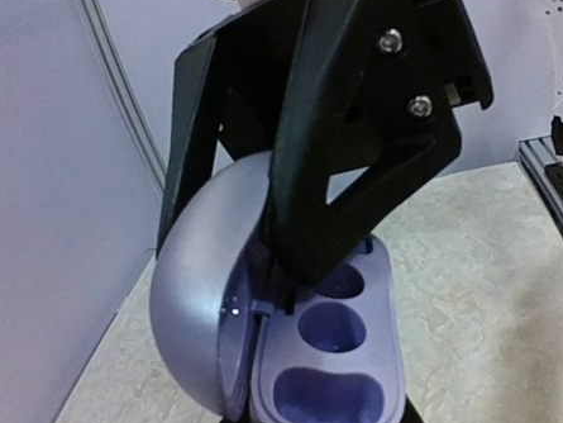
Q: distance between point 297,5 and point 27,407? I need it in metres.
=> roughly 0.621m
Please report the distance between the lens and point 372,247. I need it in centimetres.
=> roughly 10.0cm
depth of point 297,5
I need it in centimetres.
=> roughly 11.7cm
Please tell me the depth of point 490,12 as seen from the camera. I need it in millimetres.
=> roughly 618mm
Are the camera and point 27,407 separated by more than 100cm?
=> no
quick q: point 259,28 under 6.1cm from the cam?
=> no
